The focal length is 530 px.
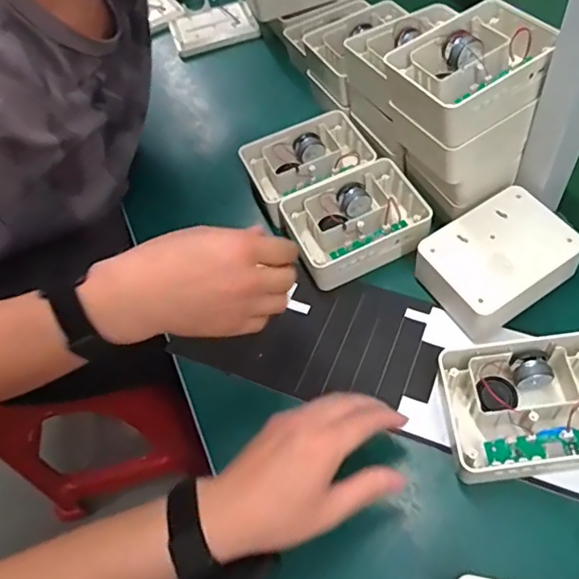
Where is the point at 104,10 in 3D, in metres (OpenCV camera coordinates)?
(-0.174, -0.269, 0.512)

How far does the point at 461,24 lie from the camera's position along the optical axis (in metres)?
0.486

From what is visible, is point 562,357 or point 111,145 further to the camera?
point 111,145

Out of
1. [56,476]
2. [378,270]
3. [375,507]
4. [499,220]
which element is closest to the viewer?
[375,507]

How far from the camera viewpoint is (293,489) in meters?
0.374

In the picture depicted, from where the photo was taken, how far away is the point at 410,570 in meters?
0.430

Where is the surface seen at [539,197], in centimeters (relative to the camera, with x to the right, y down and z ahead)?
(26.3, -9.6, 51.4)

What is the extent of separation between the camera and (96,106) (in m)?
0.544

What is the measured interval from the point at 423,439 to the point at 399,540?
0.273ft

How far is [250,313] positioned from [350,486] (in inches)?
5.79

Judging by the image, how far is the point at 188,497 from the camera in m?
0.391

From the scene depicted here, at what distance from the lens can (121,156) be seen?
2.051ft

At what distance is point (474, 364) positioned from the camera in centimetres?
45.8

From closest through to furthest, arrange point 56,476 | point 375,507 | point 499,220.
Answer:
point 375,507 < point 499,220 < point 56,476

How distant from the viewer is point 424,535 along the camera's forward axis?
0.438 metres

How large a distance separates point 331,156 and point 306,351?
0.760 feet

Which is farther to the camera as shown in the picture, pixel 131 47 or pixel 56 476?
pixel 56 476

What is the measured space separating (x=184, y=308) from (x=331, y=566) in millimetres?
238

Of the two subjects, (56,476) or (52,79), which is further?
(56,476)

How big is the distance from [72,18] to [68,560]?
44.1 centimetres

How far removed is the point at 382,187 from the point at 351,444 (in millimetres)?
320

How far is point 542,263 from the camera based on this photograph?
476 mm

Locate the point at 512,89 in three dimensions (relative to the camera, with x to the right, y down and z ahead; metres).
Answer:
(0.200, -0.179, 0.435)
